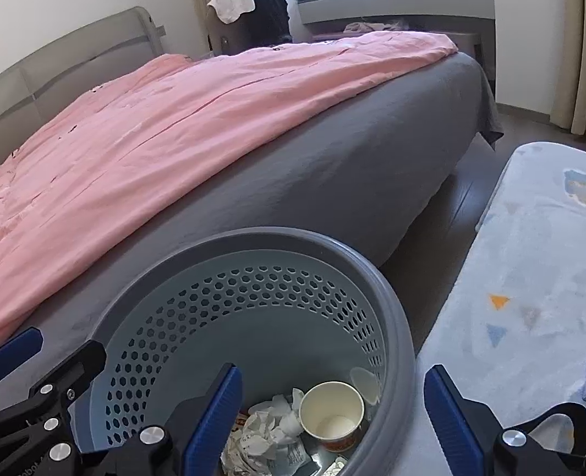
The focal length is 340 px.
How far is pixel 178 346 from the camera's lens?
1.078ft

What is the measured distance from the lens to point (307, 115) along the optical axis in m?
0.470

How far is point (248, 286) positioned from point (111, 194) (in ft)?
0.640

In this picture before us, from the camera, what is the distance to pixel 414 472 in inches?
5.33

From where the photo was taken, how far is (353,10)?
194.9 cm

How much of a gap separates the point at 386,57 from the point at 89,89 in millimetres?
1862

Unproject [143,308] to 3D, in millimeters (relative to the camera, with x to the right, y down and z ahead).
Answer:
(-144, 62, 296)

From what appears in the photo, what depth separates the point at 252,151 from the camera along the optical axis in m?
0.422

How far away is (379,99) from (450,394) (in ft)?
1.843

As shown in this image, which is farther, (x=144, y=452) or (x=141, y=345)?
(x=141, y=345)

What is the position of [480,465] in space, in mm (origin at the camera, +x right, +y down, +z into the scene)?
(43, 53, 57)

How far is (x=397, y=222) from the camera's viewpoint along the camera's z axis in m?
0.611

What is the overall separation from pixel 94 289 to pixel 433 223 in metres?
0.944

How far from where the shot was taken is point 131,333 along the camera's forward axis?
0.285 metres

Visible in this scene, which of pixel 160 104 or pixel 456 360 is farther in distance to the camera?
pixel 160 104

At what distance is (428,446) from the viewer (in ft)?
0.474

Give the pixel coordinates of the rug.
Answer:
[581,257]

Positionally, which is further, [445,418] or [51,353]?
[51,353]
